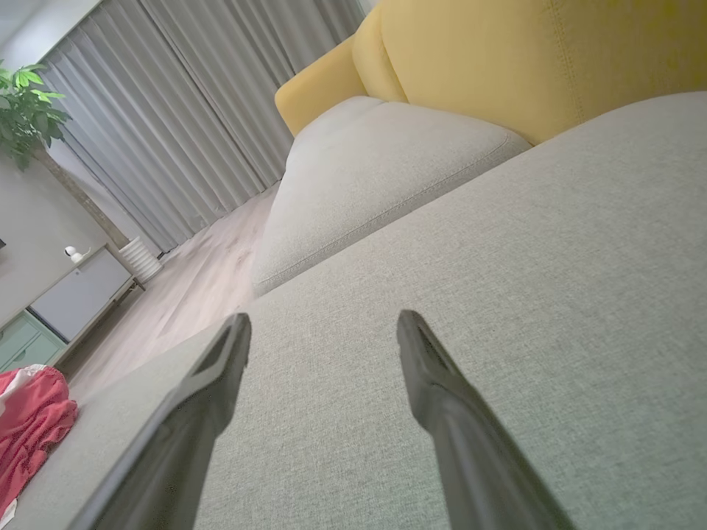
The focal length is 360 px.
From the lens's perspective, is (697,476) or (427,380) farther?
(697,476)

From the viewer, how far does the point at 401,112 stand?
44.42 inches

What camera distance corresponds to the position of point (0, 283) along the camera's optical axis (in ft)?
7.063

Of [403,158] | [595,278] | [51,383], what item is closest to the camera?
[595,278]

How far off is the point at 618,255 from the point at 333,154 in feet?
3.020

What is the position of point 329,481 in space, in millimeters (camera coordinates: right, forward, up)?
(-13, 198, -125)

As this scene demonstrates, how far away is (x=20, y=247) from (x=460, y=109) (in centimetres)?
309.8

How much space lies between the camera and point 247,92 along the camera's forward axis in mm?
3455

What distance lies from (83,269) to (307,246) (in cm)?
262.1

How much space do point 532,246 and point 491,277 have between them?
0.039 m

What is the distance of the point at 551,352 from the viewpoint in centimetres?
20.2

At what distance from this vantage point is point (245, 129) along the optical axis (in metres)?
3.590

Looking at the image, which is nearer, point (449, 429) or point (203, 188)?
point (449, 429)

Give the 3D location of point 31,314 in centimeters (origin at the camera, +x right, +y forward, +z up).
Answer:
(-192.7, 194.6, -29.0)

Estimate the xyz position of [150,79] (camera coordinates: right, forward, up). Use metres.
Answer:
(-1.892, 3.316, 1.735)

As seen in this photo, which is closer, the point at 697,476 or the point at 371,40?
the point at 697,476

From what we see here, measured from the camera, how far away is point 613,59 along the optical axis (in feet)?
1.639

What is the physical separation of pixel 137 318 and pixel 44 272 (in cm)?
90.9

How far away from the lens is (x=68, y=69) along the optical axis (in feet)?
10.515

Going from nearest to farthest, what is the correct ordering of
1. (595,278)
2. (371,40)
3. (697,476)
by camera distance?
(697,476)
(595,278)
(371,40)

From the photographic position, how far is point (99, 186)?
3.630 m

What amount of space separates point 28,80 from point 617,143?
3.888 m

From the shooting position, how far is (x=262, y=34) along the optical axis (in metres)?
3.273
